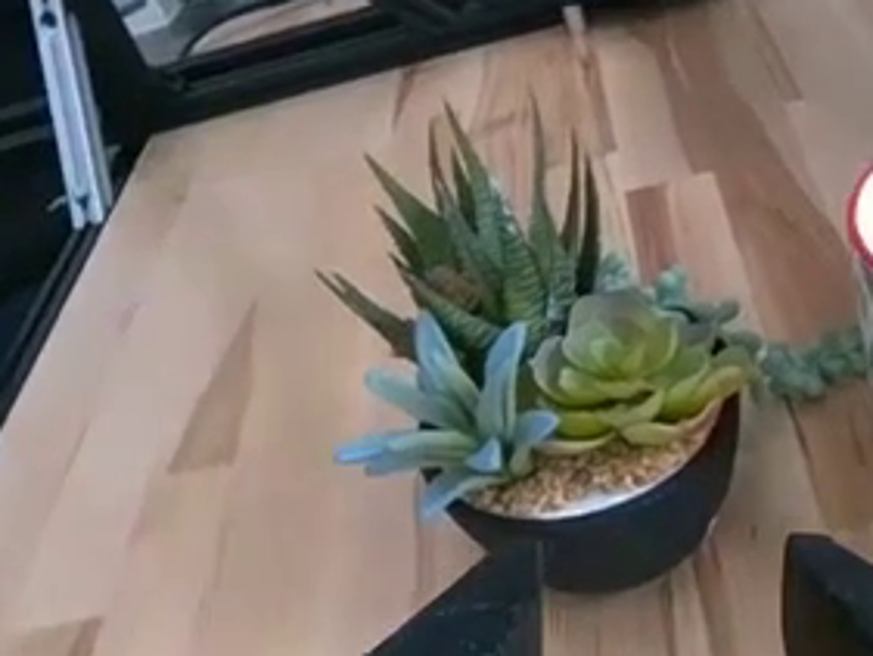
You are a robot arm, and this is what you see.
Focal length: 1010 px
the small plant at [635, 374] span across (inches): 2.4
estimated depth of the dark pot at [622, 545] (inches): 11.5
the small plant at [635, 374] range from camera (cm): 28.4
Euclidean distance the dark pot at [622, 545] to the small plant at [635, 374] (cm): 5.0
